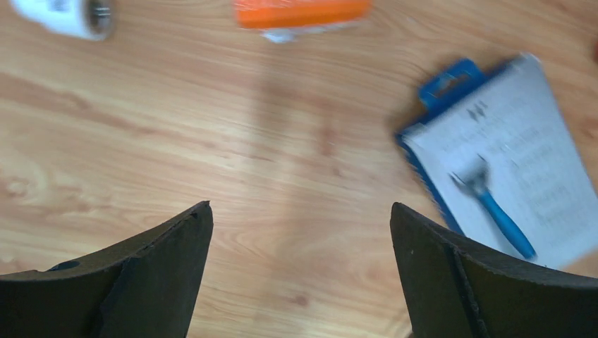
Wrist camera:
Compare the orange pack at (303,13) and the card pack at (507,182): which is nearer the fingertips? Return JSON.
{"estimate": "orange pack"}
